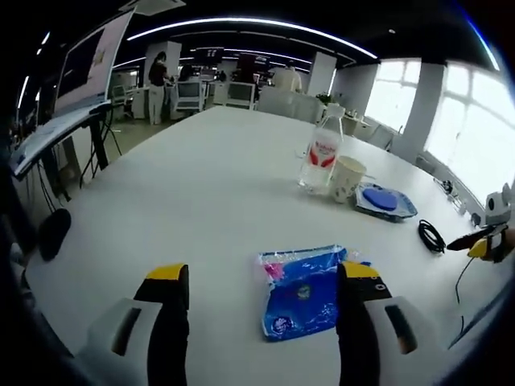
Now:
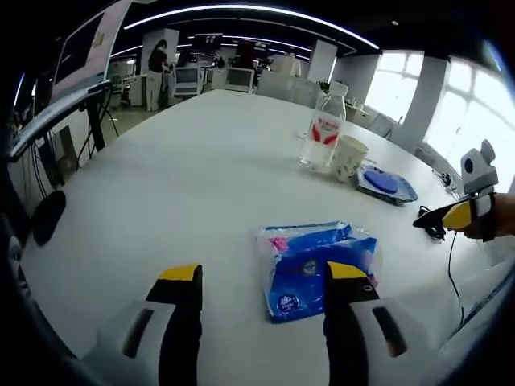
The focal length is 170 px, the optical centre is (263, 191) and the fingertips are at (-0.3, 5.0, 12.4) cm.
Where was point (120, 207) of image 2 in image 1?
[123, 230]
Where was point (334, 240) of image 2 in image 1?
[329, 265]
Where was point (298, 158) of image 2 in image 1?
[297, 180]
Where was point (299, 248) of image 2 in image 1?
[294, 274]
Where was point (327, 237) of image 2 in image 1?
[322, 262]
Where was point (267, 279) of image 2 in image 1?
[262, 304]
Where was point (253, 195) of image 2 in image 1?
[250, 221]
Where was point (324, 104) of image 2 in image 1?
[322, 127]
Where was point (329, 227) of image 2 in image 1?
[325, 251]
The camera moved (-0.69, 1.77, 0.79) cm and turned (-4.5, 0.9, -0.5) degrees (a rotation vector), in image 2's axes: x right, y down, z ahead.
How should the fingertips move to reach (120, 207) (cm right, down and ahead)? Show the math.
Same point in image 1: (123, 230)
Lens distortion: too large to triangulate
Depth by eye ≈ 16.6 cm
Right of the camera ≈ -19.1 cm
Down from the camera ≈ 2.2 cm
From the fingertips = (right, down, depth) − fingertips = (-19.1, 2.2, 16.6) − (-0.3, 5.0, 12.4) = (-18.8, -2.8, 4.2) cm
Between the fingers? no
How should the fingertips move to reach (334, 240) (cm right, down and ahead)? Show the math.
Same point in image 1: (329, 265)
Lens distortion: too large to triangulate
Depth by eye ≈ 19.0 cm
Right of the camera ≈ 8.7 cm
Down from the camera ≈ 6.1 cm
From the fingertips = (right, down, depth) − fingertips = (8.7, 6.1, 19.0) − (-0.3, 5.0, 12.4) = (9.0, 1.1, 6.6) cm
Between the fingers? no
